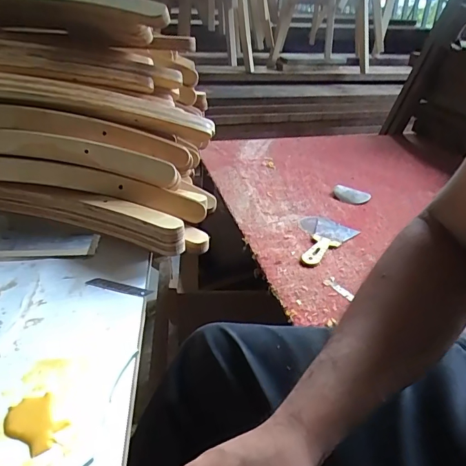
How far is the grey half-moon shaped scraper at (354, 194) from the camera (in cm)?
111.1
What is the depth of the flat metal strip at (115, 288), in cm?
61.2
